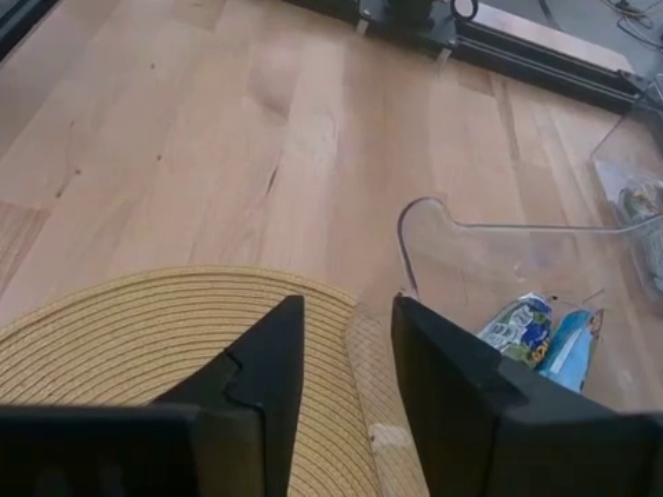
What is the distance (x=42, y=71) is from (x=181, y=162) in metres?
0.14

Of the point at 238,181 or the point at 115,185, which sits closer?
the point at 115,185

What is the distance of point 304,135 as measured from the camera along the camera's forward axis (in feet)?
1.31

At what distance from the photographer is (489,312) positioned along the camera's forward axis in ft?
1.15

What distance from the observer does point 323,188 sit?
368mm

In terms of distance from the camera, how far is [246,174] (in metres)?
0.35

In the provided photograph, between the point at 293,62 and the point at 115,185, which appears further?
the point at 293,62

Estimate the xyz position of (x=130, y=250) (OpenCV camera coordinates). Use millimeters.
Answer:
(-130, 1, 280)

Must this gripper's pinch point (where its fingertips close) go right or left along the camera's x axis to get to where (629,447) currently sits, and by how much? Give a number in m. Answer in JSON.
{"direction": "right", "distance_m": 0.023}

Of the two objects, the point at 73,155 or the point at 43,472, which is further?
the point at 73,155

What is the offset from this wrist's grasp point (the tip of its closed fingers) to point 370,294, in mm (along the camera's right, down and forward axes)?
(24, 15, 212)

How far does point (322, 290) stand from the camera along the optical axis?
0.31 m

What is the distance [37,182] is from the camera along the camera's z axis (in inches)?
11.29

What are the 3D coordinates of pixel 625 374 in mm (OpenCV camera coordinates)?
(227, 98, 356)

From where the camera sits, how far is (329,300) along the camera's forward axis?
307 millimetres

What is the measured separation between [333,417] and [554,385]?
0.698 ft

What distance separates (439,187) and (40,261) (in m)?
0.32

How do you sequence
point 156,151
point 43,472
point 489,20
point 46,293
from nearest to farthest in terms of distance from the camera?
point 43,472, point 46,293, point 156,151, point 489,20

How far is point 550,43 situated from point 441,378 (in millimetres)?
728

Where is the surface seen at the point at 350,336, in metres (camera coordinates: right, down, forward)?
(0.012, 0.058, 0.296)

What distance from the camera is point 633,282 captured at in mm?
424

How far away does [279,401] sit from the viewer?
0.06 meters

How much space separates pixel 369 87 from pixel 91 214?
310mm

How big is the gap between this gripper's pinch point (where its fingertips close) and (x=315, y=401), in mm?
171

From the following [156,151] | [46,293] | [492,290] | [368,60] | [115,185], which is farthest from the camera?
[368,60]

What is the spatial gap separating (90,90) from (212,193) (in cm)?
14.1

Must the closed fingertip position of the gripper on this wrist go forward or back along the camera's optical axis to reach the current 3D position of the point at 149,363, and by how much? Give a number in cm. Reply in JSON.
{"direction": "forward", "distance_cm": 13.5}
